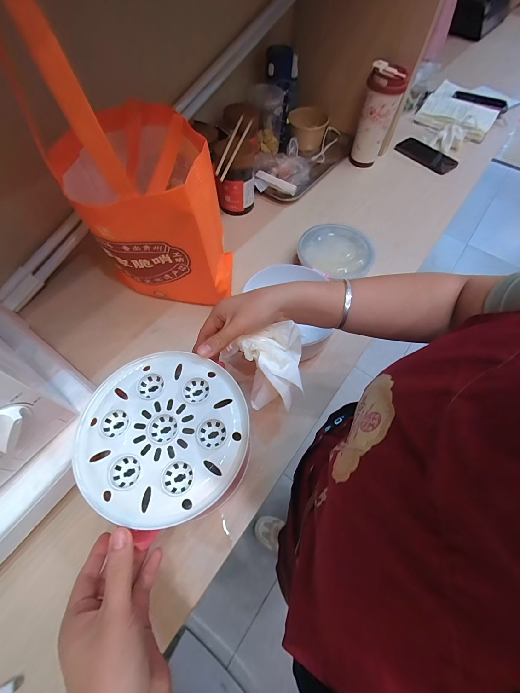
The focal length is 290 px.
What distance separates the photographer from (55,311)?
0.53 metres

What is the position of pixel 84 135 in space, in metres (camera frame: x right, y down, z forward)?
(-0.158, -0.190, 0.260)

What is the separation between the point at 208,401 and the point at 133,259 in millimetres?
256

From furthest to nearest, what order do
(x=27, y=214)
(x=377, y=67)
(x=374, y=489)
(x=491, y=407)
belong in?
(x=377, y=67), (x=27, y=214), (x=374, y=489), (x=491, y=407)

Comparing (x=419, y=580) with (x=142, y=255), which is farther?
(x=142, y=255)

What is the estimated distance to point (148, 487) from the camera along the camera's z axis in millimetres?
254

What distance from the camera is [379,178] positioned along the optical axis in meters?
0.75

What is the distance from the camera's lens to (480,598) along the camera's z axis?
11.7 cm

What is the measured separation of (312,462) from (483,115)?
1.17 m

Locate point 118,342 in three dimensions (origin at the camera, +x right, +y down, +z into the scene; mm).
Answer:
(-250, -8, 510)

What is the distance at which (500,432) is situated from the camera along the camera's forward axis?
12.1cm

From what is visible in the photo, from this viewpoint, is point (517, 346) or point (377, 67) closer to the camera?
point (517, 346)

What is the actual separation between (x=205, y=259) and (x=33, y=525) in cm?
40.3

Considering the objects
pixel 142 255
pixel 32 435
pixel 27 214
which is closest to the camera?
pixel 32 435

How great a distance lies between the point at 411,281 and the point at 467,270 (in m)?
2.23

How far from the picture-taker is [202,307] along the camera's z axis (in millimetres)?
548

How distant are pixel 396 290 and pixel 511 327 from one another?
0.438 feet

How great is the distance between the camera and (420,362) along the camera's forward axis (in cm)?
21.4

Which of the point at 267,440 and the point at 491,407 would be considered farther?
the point at 267,440

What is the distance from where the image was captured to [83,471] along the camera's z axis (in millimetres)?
259

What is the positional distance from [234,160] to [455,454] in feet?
2.04

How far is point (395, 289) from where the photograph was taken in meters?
0.31

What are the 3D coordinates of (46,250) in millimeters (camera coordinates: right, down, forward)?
(-391, -177, 528)
